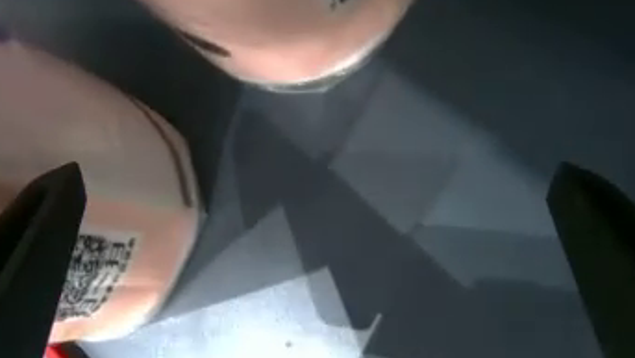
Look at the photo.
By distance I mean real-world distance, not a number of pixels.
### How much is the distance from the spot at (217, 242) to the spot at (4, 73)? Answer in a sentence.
From the spot at (217, 242) to the spot at (4, 73) it is 8.5 centimeters.

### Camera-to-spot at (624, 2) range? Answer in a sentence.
From the lens, the spot at (624, 2) is about 16.5 centimeters away.

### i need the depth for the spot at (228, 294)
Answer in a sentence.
The range from the camera to the spot at (228, 294) is 18.4 centimeters.

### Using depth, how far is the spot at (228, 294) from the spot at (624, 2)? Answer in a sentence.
distance from the spot at (228, 294) to the spot at (624, 2) is roughly 13.3 centimeters

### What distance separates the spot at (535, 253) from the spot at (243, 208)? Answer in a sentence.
The spot at (535, 253) and the spot at (243, 208) sit about 8.3 centimeters from each other.

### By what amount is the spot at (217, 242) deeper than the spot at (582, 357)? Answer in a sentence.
Depth-wise, the spot at (217, 242) exceeds the spot at (582, 357) by 3.3 centimeters.

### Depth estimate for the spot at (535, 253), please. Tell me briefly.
The spot at (535, 253) is at a depth of 16.2 centimeters.

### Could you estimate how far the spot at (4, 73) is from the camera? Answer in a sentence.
From the look of it, the spot at (4, 73) is 12.3 centimeters from the camera.

